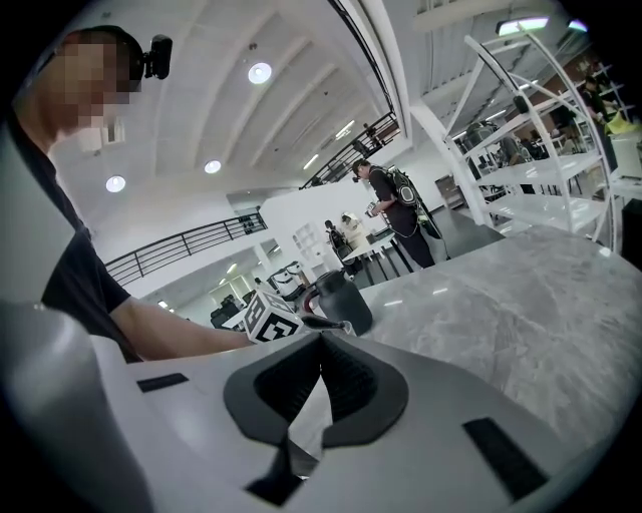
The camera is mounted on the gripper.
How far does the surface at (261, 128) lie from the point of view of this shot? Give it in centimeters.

443.9

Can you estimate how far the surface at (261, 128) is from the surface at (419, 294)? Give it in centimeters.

689.6

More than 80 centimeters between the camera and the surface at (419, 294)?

No

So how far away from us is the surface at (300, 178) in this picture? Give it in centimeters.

814.1

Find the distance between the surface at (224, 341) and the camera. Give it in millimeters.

225

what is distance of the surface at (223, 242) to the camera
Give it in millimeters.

4431

